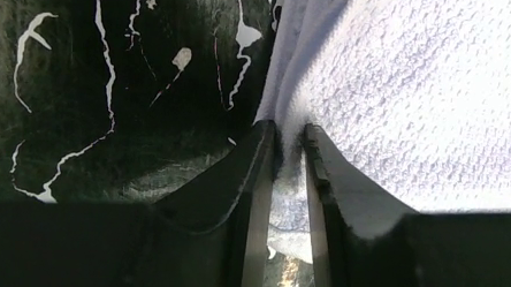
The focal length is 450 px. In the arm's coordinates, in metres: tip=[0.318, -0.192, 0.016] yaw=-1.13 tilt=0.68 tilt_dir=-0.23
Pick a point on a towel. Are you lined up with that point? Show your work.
Towel: at (477, 68)
Spot straight below the gripper: (287, 137)
Offset right in the image ≈ 0.072 m
Offset up in the image ≈ 0.017 m
Image right, in the arm's axes = (cos(yaw), sin(yaw)) = (cos(-1.13), sin(-1.13)) = (0.427, -0.904)
Image up, in the arm's axes = (-sin(yaw), cos(yaw)) = (0.904, 0.427)
Move = offset right × image right + offset up × image up = 0.072 × (0.427, -0.904) + 0.017 × (0.904, 0.427) = (0.046, -0.058) m
New position = tip + move = (0.318, -0.192) + (0.046, -0.058) = (0.364, -0.250) m
Length of the move = √(0.046² + (-0.058)²) = 0.074 m
Lined up (within 0.02 m)? 0.074 ≥ 0.02, so no
